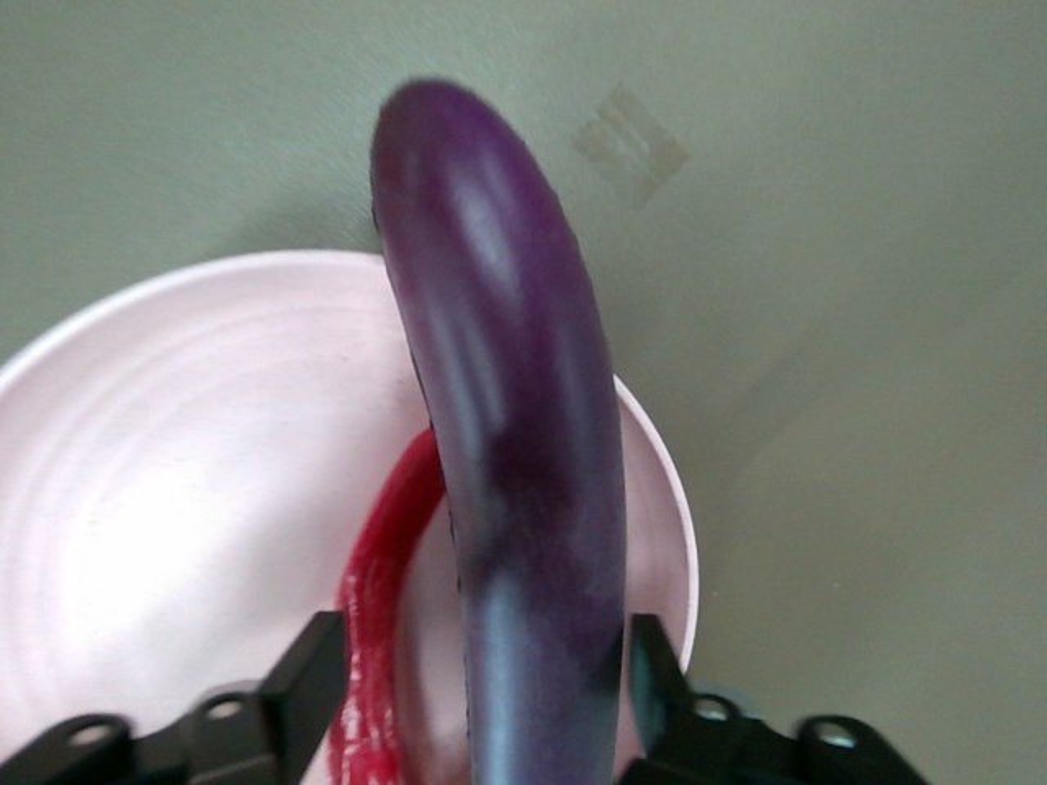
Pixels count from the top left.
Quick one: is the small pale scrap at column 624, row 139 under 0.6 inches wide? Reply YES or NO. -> NO
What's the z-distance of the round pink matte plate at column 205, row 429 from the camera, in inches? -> Roughly 6.5 inches from the viewpoint.
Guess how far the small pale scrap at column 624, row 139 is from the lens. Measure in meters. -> The small pale scrap at column 624, row 139 sits about 0.182 meters away.
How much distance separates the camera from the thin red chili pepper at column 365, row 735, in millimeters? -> Close to 165 millimeters.
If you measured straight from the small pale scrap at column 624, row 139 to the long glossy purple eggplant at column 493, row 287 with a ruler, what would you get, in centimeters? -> Estimated: 9.4 centimeters.
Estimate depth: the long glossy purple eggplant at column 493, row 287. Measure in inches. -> It's 4.4 inches away.
